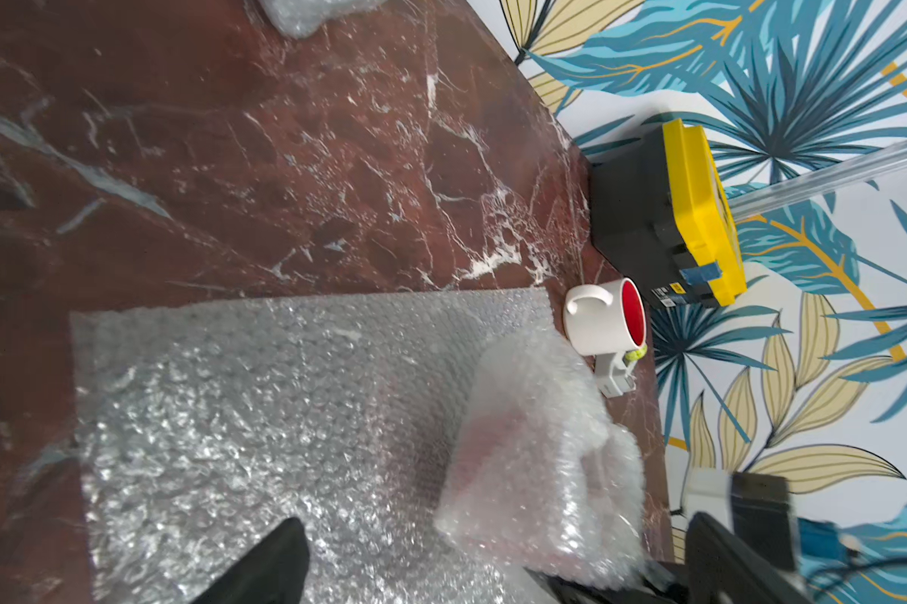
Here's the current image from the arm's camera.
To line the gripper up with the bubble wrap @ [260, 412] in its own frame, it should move 0.13 m left and 0.05 m down.
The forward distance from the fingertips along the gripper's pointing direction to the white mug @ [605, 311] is 0.35 m.
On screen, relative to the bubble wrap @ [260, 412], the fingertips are lower.
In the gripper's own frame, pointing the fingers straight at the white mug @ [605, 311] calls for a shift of 0.13 m right and 0.12 m down.
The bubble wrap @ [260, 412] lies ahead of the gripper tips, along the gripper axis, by 0.10 m.
